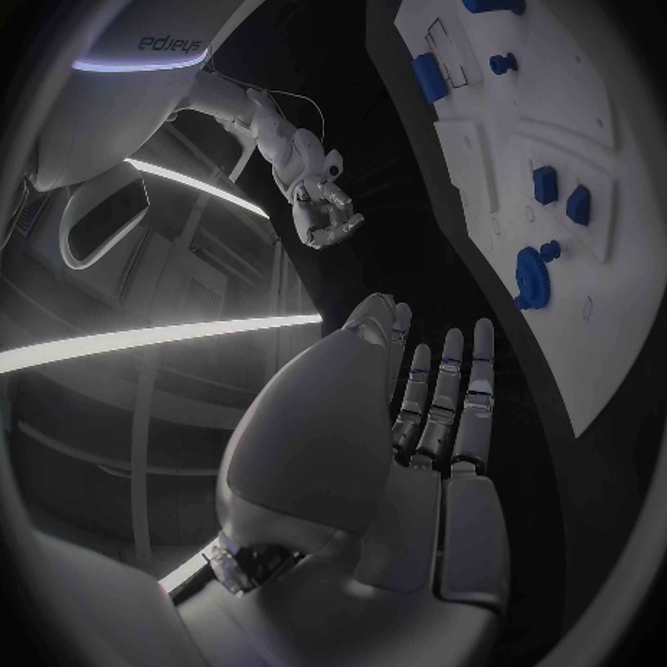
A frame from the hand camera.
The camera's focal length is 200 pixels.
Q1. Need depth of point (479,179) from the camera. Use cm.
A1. 18.8

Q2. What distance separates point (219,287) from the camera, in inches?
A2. 80.8

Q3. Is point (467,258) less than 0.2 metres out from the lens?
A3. no

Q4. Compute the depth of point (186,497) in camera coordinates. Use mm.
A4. 1388

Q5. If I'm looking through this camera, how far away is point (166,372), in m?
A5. 1.480

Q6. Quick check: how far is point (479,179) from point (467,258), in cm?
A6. 27.3

